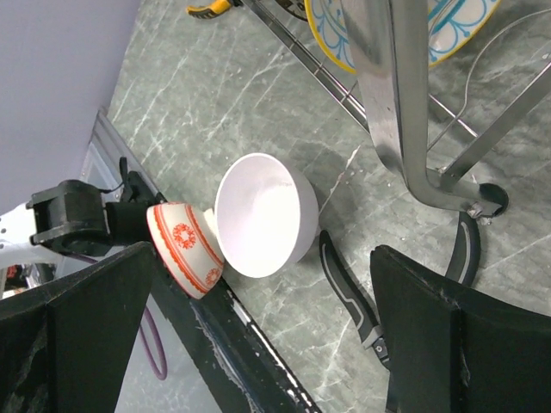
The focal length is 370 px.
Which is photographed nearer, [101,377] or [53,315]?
[53,315]

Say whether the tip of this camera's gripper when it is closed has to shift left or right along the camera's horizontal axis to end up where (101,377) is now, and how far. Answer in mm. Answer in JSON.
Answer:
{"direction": "left", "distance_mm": 44}

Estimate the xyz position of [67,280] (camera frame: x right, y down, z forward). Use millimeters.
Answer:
(-56, 20, 101)

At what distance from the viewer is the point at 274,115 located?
395 mm

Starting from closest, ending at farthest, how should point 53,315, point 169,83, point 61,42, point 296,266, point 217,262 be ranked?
point 53,315
point 296,266
point 217,262
point 169,83
point 61,42

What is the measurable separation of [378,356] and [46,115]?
26.39 inches

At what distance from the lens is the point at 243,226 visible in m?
0.38

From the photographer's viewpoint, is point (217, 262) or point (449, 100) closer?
point (449, 100)

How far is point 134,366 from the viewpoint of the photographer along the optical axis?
58.3 centimetres

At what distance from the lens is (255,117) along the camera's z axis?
1.363ft

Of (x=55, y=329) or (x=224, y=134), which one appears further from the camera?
(x=224, y=134)

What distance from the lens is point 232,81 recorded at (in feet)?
1.45

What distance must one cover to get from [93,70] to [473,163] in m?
0.66

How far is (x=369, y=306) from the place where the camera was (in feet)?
1.02

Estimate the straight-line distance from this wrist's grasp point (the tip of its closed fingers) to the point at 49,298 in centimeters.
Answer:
7.8

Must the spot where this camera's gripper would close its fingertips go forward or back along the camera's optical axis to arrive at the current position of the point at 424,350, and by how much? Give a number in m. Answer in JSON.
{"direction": "back", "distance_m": 0.053}

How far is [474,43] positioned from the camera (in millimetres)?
261

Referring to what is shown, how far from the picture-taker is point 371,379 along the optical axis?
0.31m

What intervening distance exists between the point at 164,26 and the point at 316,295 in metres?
0.46

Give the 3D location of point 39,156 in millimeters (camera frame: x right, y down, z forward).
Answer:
(-443, -94, 696)

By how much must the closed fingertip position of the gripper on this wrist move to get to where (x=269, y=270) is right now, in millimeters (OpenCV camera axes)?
(0, 39, 182)

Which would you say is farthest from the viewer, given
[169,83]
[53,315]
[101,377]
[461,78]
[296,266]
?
[169,83]

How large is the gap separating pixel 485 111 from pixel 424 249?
10.6 centimetres

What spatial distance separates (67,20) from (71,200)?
1.117 feet

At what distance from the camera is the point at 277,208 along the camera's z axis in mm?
379

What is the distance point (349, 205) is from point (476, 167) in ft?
0.35

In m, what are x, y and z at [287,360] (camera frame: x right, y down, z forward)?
(0.012, 0.154, 0.373)
